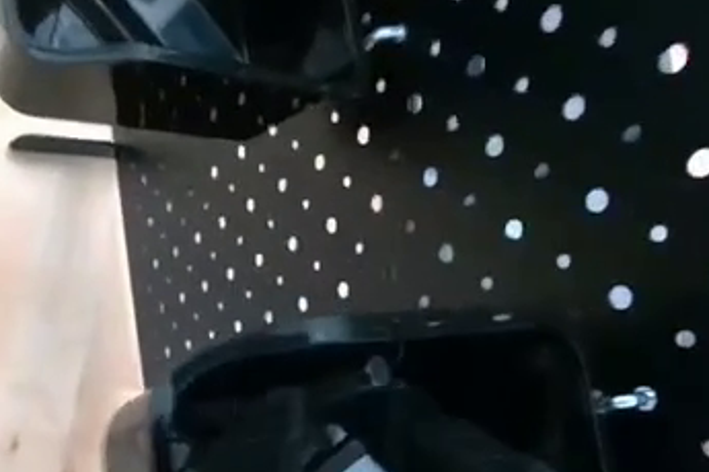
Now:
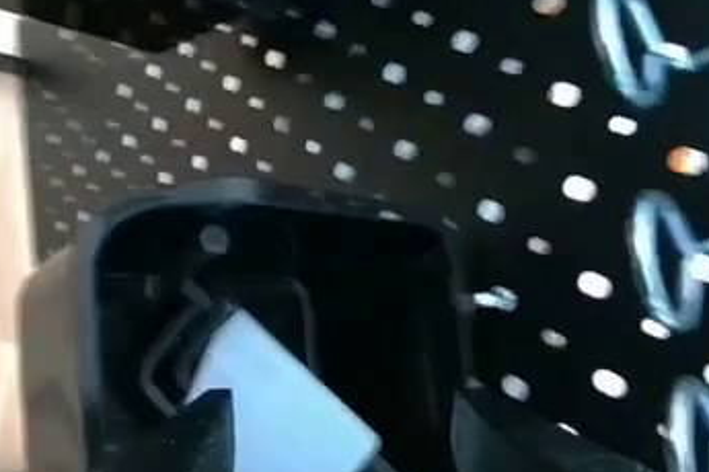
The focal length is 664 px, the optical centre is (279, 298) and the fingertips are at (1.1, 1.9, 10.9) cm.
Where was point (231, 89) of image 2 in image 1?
[321, 168]
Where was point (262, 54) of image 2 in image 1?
[352, 130]
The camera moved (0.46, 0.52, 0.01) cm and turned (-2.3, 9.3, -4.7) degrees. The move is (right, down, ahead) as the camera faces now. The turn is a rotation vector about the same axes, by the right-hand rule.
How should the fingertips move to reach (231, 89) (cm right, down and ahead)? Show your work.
Same point in image 1: (321, 168)
Lens distortion: too large to triangulate
Depth: about 28.7 cm
Right of the camera = (x - centre x) * depth / focal length = (231 - 279) * 28.7 / 664 = -2.1 cm
Down from the camera = (y - centre y) * depth / focal length = (89 - 298) * 28.7 / 664 = -9.0 cm
Offset = (right, down, depth) - fingertips = (-2.1, -9.0, 28.7) - (1.1, 1.9, 10.9) = (-3.2, -10.9, 17.8) cm
Between the fingers? no
